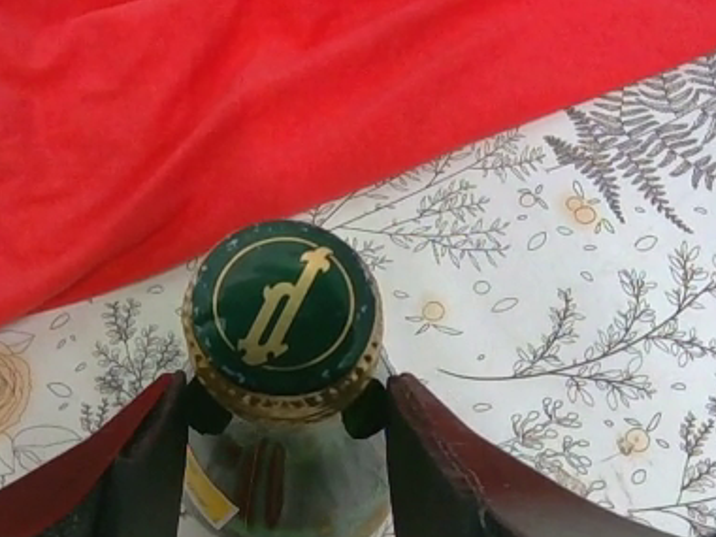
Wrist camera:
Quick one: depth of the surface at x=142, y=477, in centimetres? 10.3 centimetres.
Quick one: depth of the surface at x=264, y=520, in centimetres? 15.9 centimetres.
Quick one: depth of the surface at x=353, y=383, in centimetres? 11.6 centimetres.
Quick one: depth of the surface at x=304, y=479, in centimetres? 15.4 centimetres.
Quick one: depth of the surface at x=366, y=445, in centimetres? 15.7 centimetres.
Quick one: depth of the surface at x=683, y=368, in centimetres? 29.7 centimetres.
